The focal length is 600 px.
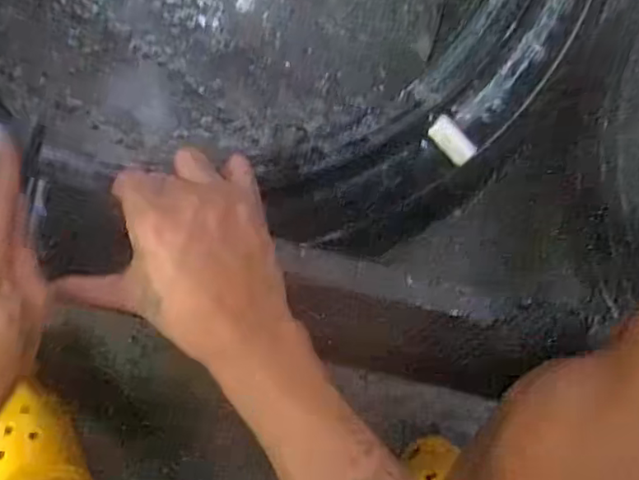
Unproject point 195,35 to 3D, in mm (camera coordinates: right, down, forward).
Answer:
(-134, -220, 652)

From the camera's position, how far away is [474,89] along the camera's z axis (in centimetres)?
40.8

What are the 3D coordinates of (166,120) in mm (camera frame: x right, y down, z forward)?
(-162, -127, 642)

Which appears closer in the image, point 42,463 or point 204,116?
point 42,463

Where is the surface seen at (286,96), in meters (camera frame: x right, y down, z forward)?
(-0.036, -0.156, 0.655)

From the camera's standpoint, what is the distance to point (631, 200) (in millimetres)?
526

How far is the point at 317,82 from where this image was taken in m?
0.658

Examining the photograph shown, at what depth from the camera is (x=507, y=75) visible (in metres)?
0.417

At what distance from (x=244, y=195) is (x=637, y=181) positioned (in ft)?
1.185

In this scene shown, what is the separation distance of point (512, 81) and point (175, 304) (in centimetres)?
27.6

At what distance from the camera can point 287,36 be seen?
25.94 inches

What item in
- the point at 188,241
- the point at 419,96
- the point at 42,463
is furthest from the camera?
the point at 42,463

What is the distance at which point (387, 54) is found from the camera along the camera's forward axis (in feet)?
2.179

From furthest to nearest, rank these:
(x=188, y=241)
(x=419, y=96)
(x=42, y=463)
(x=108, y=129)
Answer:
(x=108, y=129) > (x=42, y=463) > (x=419, y=96) > (x=188, y=241)

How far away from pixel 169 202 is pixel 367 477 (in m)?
0.178

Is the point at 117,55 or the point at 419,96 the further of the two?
the point at 117,55

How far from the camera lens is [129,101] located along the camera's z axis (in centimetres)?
64.2

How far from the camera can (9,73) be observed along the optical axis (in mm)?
624

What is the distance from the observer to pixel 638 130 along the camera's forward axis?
1.700ft

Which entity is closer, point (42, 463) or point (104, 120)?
point (42, 463)

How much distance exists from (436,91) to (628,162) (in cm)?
22.4

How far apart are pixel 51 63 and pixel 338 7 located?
12.28 inches
